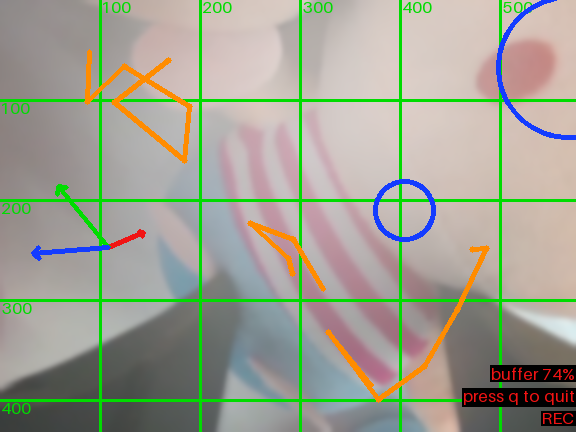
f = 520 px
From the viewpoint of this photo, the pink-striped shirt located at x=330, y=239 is 13.0 cm away.
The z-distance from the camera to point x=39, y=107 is 17.7 cm.
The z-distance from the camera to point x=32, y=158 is 18.5 cm.
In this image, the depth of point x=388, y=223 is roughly 11.7 cm.
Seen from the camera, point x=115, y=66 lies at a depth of 17.0 cm.
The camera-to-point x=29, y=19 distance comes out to 16.4 cm.
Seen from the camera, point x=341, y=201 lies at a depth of 12.8 cm.
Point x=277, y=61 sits 10.6 cm from the camera.
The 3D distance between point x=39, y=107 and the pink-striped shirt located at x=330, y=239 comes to 11.0 cm.
